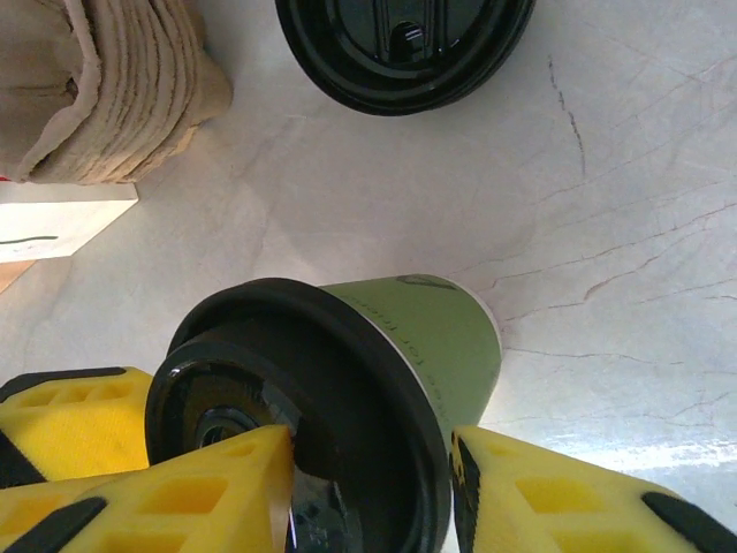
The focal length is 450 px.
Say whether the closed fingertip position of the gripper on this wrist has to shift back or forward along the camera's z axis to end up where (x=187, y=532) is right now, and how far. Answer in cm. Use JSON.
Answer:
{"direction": "back", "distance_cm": 3.6}

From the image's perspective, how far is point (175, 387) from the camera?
111 mm

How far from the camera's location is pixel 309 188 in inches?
9.10

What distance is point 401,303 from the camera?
0.426 feet

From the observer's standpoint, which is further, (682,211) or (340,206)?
(340,206)

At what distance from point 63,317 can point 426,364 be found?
1.272 ft

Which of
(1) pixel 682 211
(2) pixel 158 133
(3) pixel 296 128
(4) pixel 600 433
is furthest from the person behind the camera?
(3) pixel 296 128

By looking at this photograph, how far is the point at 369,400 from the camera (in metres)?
0.095

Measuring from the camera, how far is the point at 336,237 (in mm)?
227

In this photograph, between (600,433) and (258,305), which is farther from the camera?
(600,433)

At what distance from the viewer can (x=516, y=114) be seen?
17.4 centimetres

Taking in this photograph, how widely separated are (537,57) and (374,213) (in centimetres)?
9.2

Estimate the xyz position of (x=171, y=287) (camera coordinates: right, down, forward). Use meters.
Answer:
(-0.129, 0.006, 0.303)

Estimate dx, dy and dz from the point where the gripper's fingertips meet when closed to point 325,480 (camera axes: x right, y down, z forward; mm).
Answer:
(-9, 5, -3)

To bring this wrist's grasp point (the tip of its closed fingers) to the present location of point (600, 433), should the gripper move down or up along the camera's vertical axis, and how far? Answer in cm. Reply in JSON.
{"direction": "down", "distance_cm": 2.6}

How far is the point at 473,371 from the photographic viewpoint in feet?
0.461

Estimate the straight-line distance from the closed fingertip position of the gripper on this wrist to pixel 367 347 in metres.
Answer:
0.021

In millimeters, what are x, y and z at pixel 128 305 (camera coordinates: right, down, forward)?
(-173, 21, 333)

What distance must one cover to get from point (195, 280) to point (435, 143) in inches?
7.00

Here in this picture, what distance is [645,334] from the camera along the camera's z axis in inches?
6.42

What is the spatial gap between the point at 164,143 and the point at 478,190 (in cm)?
14.7

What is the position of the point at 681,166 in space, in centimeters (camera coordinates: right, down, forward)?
(10.7, -3.7, 15.0)

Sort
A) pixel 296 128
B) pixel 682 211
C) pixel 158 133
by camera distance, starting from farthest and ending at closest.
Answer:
pixel 296 128, pixel 158 133, pixel 682 211

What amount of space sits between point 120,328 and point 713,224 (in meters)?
0.363

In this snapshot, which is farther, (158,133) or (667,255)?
(158,133)

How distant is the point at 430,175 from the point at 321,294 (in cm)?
11.1

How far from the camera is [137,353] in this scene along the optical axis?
336 millimetres
